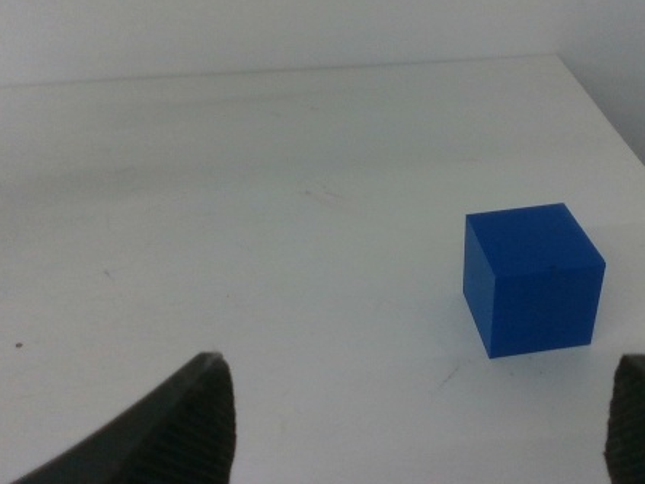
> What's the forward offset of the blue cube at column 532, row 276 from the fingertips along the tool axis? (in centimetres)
Approximately 16.1 cm.
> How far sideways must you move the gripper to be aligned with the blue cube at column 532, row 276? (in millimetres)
Should be 55 mm to the right.
